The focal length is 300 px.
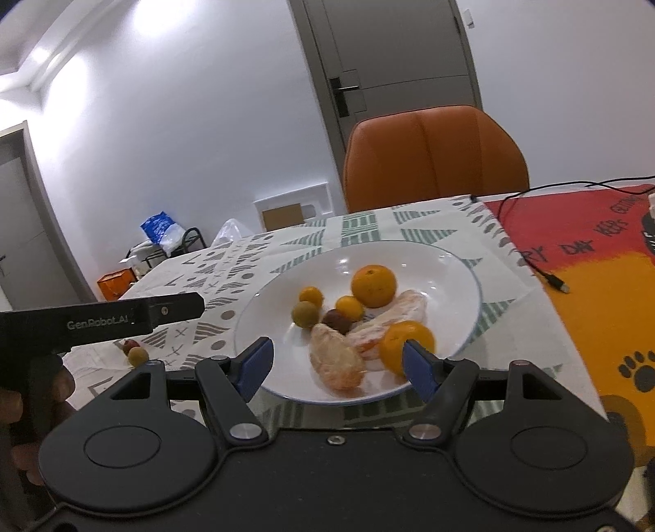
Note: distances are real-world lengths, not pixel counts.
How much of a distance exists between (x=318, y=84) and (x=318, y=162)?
0.45 m

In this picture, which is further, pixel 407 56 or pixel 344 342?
pixel 407 56

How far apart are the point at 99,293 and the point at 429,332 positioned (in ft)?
10.02

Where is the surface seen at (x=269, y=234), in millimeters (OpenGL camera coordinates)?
(-126, 68, -561)

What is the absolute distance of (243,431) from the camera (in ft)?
0.18

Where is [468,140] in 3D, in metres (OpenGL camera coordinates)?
(0.335, 0.333, -0.677)

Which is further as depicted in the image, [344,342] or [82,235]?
[82,235]

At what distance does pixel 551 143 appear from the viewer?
854 millimetres

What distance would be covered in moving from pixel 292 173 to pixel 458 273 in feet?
5.22

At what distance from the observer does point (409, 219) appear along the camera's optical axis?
1.476 ft

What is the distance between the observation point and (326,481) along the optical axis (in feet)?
0.14

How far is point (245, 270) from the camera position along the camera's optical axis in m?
0.44

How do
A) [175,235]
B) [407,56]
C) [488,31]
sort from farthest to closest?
1. [175,235]
2. [407,56]
3. [488,31]

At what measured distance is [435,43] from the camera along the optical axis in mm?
1238

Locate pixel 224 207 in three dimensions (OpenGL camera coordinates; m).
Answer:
(-0.713, 0.403, -1.819)

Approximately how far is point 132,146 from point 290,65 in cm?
120.9

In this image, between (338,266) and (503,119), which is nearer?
(338,266)

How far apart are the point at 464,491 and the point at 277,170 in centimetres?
179.6

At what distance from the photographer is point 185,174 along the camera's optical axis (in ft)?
5.66

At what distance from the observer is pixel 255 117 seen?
1.54 m

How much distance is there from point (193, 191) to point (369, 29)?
1.45 m

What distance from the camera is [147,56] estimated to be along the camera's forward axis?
1.31m

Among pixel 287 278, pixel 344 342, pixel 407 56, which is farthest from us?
pixel 407 56
